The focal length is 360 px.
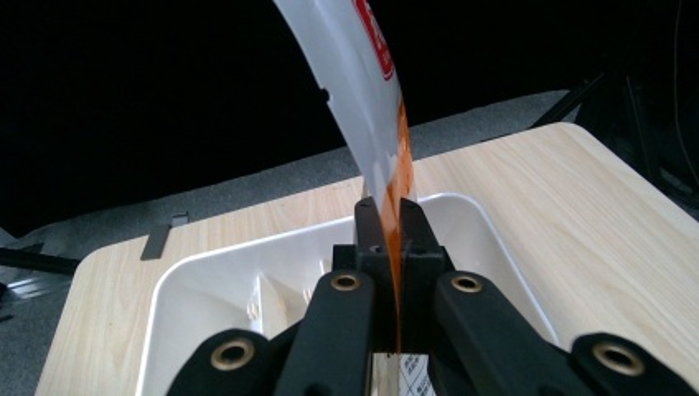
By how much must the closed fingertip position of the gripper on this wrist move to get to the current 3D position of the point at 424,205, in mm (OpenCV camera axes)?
(48, -1, 156)

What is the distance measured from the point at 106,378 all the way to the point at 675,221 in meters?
0.525

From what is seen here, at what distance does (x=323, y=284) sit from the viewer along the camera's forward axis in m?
0.070

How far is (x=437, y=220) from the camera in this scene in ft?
0.921

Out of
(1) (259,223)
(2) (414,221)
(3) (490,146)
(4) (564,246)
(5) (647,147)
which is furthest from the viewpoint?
(5) (647,147)

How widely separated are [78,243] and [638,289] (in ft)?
5.008

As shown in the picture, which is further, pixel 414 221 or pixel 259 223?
pixel 259 223

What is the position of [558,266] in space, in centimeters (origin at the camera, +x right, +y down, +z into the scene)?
(18.4, 6.1, 31.4)

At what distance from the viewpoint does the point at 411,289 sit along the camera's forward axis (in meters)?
0.078

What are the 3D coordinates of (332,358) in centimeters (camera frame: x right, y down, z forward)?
(-0.2, 2.4, 5.2)

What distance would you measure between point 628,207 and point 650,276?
0.253 ft

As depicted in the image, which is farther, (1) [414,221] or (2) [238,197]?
(2) [238,197]

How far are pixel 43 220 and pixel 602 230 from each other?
149.8 cm

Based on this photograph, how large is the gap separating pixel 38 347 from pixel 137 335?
1.102m

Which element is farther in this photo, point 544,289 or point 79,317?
point 79,317

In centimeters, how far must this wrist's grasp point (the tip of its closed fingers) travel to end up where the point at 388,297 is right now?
3.7

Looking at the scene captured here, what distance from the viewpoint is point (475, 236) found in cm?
26.3

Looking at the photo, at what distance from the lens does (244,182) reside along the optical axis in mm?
1261

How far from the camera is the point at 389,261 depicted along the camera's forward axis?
0.254ft

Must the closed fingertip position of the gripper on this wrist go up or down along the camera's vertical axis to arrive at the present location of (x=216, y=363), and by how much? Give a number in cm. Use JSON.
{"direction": "down", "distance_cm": 1.8}

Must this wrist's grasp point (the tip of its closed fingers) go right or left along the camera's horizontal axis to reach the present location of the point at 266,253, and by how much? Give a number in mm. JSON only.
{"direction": "left", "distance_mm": 70}

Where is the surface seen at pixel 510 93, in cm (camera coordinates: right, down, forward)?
(52.5, -34.0, 116.3)

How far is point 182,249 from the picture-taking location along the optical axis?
15.23 inches

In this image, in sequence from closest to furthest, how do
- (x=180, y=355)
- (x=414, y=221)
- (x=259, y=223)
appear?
(x=414, y=221) < (x=180, y=355) < (x=259, y=223)

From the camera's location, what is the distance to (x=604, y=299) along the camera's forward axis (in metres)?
0.290

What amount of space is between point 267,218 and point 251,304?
11.3 centimetres

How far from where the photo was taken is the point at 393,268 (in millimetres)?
78
